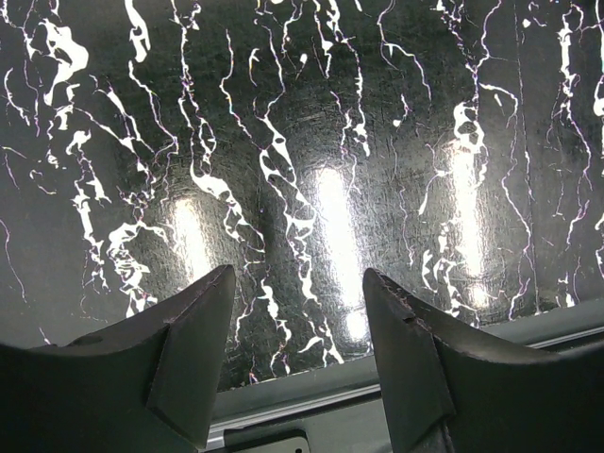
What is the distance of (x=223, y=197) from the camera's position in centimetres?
29.3

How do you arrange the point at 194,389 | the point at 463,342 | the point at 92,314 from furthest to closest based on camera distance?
1. the point at 92,314
2. the point at 194,389
3. the point at 463,342

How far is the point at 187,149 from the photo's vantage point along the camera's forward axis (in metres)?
0.28

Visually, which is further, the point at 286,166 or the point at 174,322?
the point at 286,166

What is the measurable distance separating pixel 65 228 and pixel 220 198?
0.397ft

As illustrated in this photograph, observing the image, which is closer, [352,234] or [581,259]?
[352,234]

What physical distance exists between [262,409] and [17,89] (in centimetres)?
32.4

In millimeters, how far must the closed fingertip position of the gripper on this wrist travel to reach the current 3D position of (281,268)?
160

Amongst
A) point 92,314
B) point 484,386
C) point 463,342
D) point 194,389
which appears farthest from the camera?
point 92,314

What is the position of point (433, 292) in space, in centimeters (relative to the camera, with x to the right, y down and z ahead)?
(11.6, 5.5, 32.7)

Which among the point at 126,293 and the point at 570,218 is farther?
the point at 570,218

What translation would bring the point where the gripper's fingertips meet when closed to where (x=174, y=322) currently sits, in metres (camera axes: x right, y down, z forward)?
(-0.029, 0.003, -0.061)

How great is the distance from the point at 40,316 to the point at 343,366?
0.25 metres

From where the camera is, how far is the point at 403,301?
0.350 feet

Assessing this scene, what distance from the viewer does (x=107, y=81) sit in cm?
27.1

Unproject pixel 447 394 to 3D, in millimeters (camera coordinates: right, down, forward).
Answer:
(28, 31, 70)

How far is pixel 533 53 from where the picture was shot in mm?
306

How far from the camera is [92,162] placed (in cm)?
27.8

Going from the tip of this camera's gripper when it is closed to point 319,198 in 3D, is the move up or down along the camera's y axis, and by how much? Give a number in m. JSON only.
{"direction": "up", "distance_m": 0.045}

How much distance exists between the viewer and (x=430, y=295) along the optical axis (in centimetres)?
32.7

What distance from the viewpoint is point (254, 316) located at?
0.31 m

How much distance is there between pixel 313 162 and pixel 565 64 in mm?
233

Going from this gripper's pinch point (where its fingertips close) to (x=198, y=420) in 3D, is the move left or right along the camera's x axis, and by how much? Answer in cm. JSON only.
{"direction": "left", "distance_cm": 2.8}

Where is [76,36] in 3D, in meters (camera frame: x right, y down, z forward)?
(-0.165, -0.141, 0.265)

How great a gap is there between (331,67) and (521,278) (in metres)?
0.25

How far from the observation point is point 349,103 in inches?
11.61

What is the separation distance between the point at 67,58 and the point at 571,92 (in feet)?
1.34
